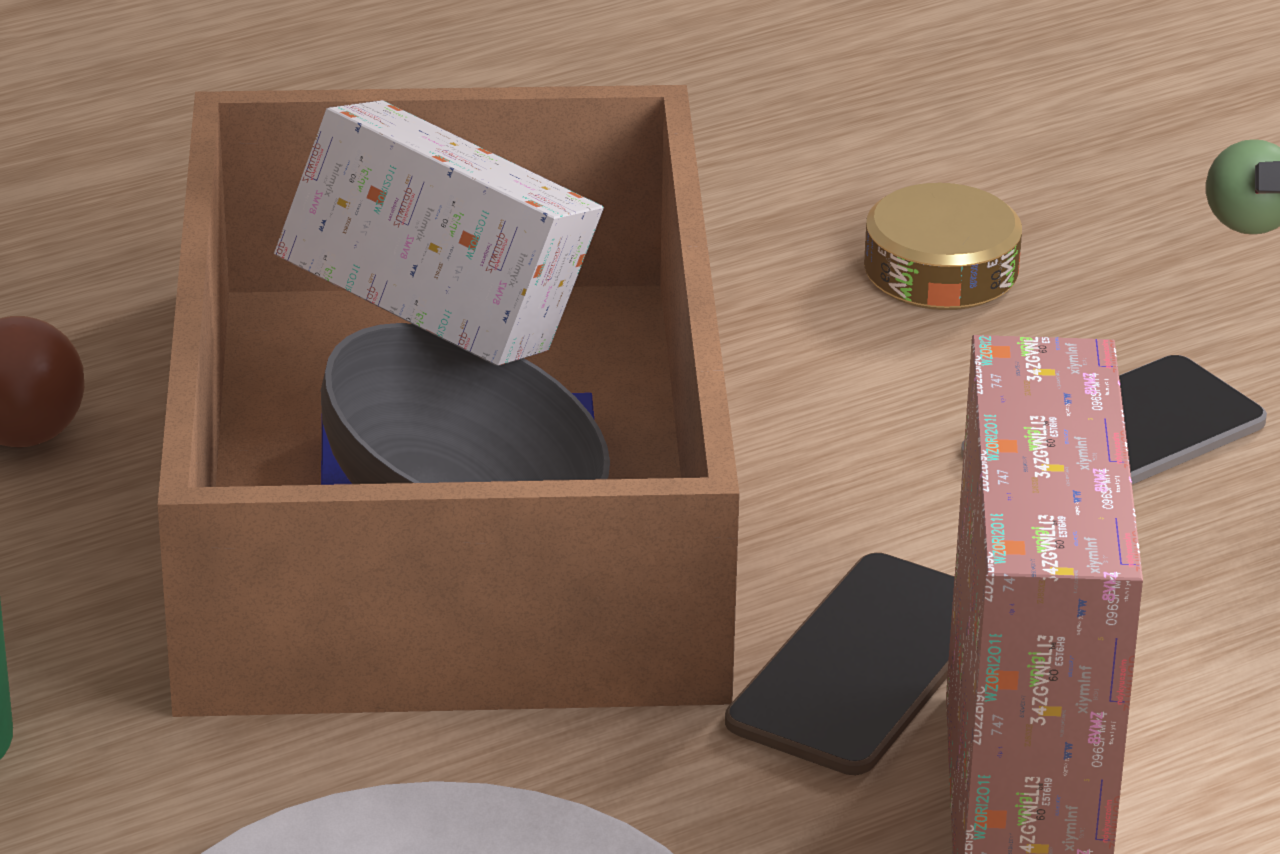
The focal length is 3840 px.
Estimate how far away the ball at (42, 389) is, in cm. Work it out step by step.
Real size ≈ 6.1 cm
Edges: (42, 321), (42, 442)
Apparent size = 442 − 321 = 121 px
Depth = focal length × real size / apparent size = 3840 × 6.1 / 121 = 193.6 cm
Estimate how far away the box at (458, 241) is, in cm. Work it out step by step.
Real size ≈ 14.4 cm
Edges: (305, 168), (569, 295)
Apparent size = √((569 − 305)² + (295 − 168)²) = 293 px
Depth = focal length × real size / apparent size = 3840 × 14.4 / 293 = 188.7 cm
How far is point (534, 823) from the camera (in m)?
1.70
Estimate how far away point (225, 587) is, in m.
1.74
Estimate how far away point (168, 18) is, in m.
2.35
